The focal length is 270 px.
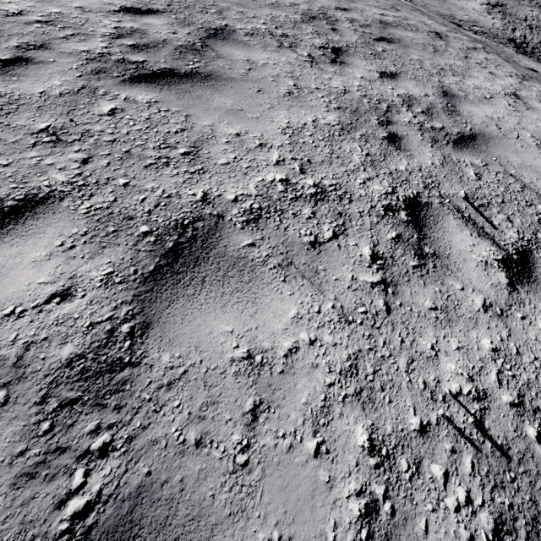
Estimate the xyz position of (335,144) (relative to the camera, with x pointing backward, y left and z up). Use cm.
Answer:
(-306, -73, 143)

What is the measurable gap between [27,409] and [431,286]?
258 cm

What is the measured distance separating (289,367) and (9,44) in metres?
4.14

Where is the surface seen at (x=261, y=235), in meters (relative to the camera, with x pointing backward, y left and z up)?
(-2.06, 0.07, 0.27)

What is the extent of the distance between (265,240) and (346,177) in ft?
4.18

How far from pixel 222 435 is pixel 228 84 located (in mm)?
3665

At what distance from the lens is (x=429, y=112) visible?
4.20 m

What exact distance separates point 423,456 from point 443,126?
174 inches

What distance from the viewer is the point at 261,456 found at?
4.22 ft

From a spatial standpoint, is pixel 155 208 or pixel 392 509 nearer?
pixel 392 509

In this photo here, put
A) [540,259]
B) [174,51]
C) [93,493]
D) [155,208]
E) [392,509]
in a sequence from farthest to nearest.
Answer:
[174,51], [540,259], [155,208], [392,509], [93,493]

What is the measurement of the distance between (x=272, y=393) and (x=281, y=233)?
1157mm

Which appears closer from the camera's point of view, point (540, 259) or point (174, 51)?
point (540, 259)

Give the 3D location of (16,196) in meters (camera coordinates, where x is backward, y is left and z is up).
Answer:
(-1.79, 1.69, 0.49)

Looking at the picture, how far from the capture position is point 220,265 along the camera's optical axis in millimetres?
1832

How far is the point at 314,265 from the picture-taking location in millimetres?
2002

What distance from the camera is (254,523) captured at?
1.15 m

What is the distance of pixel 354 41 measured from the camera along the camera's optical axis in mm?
5547

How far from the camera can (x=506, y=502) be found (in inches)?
54.9

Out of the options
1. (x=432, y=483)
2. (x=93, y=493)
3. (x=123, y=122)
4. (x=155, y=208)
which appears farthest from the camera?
(x=123, y=122)

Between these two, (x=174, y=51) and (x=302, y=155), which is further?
(x=174, y=51)

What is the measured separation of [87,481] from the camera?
111 centimetres

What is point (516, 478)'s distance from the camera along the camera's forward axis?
4.83 ft
